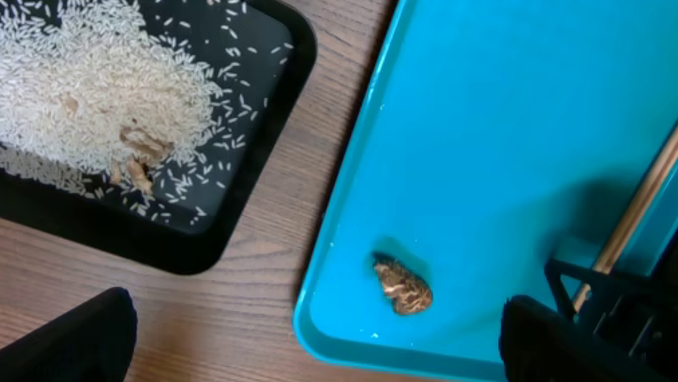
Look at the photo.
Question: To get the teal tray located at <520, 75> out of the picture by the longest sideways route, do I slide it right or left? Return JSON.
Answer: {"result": "left"}

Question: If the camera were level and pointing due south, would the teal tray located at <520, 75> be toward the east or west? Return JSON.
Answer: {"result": "west"}

